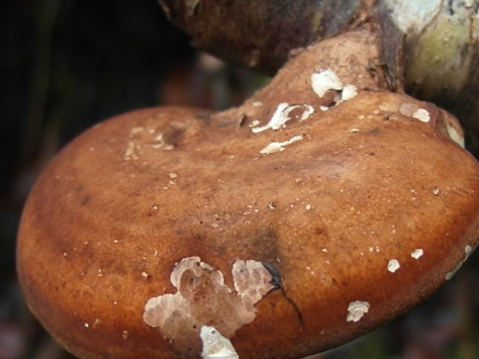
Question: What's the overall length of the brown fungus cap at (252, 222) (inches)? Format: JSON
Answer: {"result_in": 4.2}

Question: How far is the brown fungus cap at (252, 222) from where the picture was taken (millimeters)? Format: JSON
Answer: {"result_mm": 190}

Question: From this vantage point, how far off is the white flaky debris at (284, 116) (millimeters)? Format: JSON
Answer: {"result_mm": 222}

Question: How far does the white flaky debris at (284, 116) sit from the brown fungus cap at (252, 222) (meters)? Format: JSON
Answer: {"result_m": 0.041}

